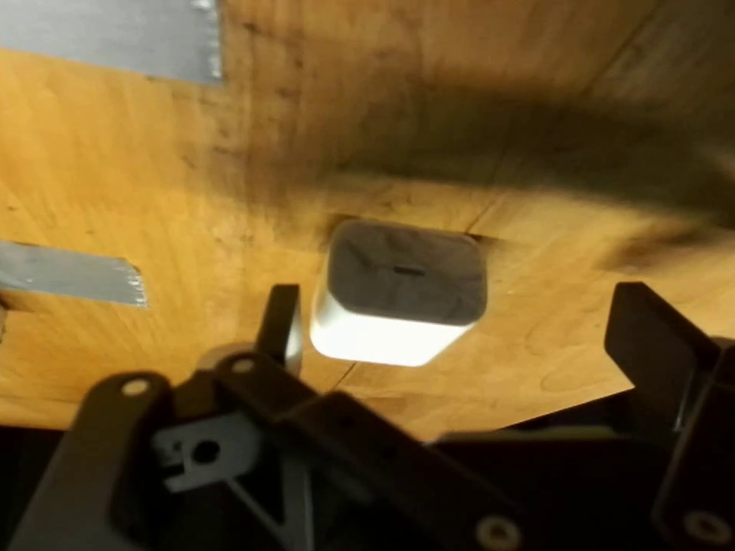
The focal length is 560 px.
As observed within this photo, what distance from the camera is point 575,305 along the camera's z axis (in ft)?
0.67

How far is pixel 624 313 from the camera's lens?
0.486ft

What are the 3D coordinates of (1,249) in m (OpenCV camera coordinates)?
(-0.122, -0.009, 0.188)

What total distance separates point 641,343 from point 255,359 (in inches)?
3.72

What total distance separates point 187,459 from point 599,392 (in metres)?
0.29

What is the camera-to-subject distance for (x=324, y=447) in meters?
0.08

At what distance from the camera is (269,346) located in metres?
0.12

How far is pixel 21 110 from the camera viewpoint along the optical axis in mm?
122

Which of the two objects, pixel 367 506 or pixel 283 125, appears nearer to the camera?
pixel 367 506

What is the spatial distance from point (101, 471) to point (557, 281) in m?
0.15

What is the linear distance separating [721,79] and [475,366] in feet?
0.68

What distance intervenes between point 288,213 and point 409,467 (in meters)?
0.09

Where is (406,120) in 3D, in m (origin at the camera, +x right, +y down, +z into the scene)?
(0.008, -0.032, 0.116)

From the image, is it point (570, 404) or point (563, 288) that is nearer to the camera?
point (563, 288)

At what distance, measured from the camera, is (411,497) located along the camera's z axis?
0.236ft

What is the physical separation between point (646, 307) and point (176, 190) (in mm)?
123

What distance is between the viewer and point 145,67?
107mm

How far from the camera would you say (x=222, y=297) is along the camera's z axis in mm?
221

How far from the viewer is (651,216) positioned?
0.473 ft

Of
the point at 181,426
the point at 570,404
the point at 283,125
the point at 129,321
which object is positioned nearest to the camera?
the point at 181,426

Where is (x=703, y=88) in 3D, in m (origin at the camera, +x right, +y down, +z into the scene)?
(0.061, -0.034, 0.102)

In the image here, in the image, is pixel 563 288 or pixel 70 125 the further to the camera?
pixel 563 288

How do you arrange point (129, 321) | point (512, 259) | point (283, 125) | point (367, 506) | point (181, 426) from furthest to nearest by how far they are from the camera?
point (129, 321)
point (512, 259)
point (283, 125)
point (181, 426)
point (367, 506)
